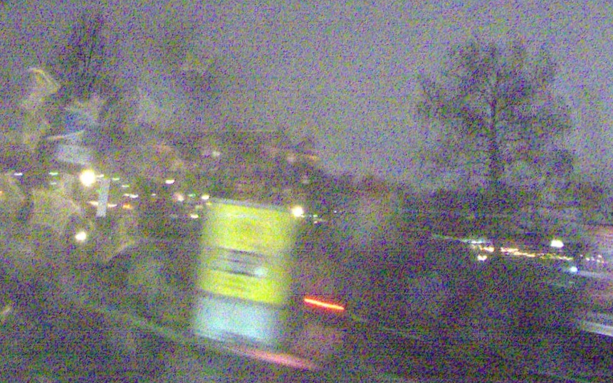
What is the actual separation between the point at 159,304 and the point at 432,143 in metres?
29.7

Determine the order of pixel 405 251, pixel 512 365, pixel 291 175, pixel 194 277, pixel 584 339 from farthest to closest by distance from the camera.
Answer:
1. pixel 194 277
2. pixel 405 251
3. pixel 512 365
4. pixel 584 339
5. pixel 291 175

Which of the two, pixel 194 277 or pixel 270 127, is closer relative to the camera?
pixel 270 127

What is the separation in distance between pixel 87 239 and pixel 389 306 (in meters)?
10.4

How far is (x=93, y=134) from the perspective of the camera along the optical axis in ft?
39.6

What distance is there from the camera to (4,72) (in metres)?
37.6

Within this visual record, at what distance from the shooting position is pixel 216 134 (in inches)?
2457

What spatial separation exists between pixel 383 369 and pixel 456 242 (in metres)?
3.08

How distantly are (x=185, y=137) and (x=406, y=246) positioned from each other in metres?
61.6

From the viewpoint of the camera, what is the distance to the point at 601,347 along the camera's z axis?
27.9ft

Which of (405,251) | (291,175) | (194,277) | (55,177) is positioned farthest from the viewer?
(194,277)

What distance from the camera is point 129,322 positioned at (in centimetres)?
795

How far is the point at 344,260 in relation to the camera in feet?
46.0

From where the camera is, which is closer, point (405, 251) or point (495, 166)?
point (405, 251)

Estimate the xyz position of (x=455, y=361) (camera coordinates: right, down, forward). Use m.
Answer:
(1.86, 2.11, 9.40)

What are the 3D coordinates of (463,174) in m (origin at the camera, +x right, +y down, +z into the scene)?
(7.52, -0.75, 36.62)

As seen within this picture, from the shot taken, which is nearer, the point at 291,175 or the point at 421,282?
the point at 291,175

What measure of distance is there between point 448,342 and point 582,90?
4.27m

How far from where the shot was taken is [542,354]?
9558 mm

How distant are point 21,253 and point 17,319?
22.6ft

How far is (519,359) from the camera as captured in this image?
364 inches

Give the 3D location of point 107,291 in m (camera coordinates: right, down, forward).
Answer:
(-2.98, 1.45, 10.23)

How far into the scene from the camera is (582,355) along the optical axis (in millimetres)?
8942
